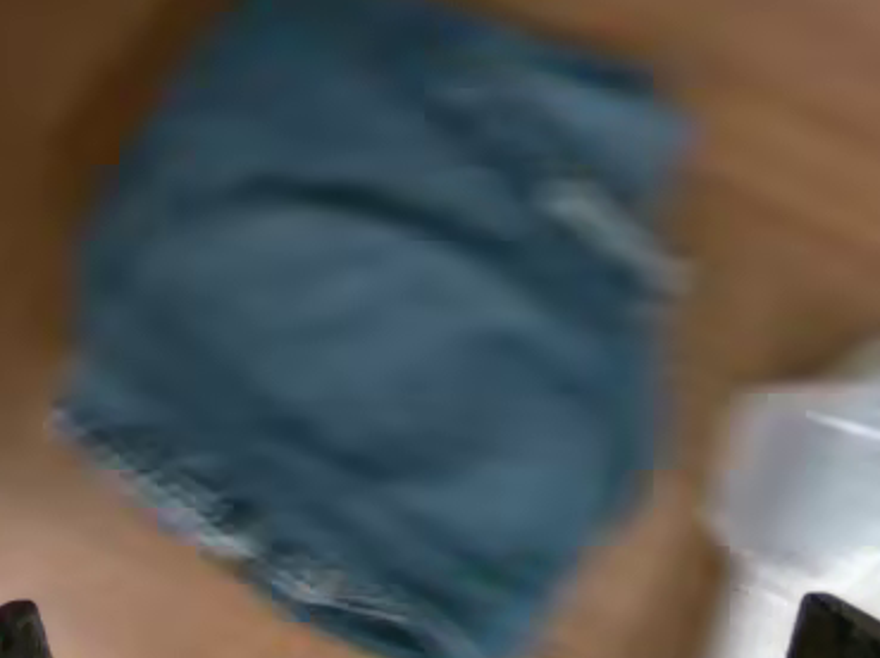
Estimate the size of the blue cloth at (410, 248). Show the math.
True span ~ 24.8 cm
Edge pixels: (265, 589), (505, 28)
Span in pixels = sqrt((505 - 265)**2 + (589 - 28)**2) = 610 px
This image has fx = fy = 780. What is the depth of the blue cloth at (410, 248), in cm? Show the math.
Depth = focal length * true span / span in pixels = 780 * 24.8 / 610 = 31.7 cm
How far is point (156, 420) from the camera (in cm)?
30.0
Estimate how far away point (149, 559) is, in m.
0.37
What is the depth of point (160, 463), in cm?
30.0
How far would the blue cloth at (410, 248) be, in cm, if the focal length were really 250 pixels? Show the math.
Depth = focal length * true span / span in pixels = 250 * 24.8 / 610 = 10.2 cm
